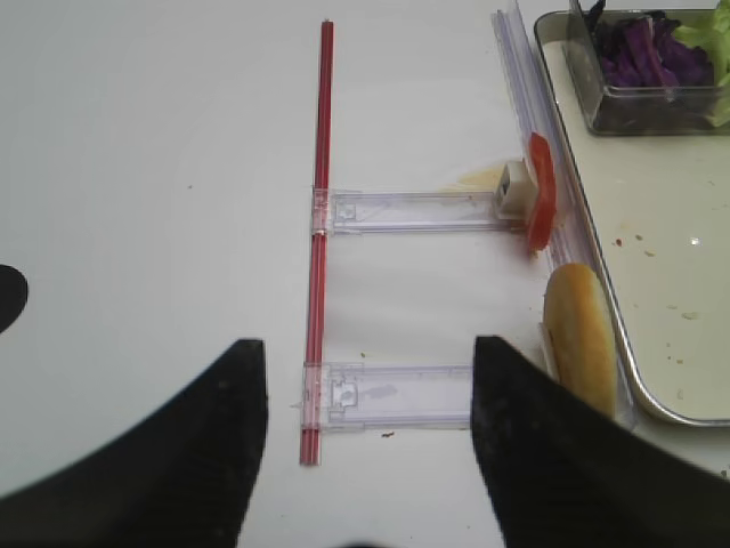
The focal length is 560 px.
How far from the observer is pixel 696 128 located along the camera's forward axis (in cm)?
44.2

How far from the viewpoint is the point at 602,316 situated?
25.5 cm

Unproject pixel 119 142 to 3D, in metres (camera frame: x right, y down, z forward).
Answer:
(-0.198, -0.084, 0.451)

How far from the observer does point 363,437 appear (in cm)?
32.2

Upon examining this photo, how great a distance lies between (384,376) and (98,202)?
9.85 inches

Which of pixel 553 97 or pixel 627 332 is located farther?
pixel 553 97

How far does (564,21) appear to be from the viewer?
503mm

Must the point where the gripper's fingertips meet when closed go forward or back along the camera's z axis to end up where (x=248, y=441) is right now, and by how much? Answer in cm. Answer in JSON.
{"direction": "back", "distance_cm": 1.8}

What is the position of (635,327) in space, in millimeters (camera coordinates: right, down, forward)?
(170, 50, 356)

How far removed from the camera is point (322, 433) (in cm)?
32.3

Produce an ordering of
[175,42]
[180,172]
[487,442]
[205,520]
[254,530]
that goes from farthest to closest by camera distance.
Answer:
[175,42]
[180,172]
[254,530]
[487,442]
[205,520]

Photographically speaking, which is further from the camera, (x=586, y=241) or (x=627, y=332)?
(x=586, y=241)

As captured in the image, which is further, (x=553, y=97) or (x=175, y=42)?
(x=175, y=42)

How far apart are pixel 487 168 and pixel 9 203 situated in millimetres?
360

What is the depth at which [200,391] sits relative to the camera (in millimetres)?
92

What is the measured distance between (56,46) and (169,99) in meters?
0.139

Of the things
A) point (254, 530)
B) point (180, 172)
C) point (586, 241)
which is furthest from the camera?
point (180, 172)

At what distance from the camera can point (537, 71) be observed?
1.607 feet

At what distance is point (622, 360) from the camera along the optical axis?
335 mm

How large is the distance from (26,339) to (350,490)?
226mm

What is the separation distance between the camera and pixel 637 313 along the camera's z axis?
0.361 meters

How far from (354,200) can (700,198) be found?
253 mm

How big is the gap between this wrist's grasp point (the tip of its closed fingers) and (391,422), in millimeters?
218

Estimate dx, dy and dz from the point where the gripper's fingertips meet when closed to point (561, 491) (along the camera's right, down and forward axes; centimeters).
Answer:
(2.4, 0.3, -4.9)

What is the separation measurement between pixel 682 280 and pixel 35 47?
22.58 inches

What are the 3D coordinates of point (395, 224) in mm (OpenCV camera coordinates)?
(21, -17, 403)

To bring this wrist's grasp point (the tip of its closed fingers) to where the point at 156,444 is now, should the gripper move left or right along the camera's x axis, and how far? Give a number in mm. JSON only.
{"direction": "left", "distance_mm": 29}
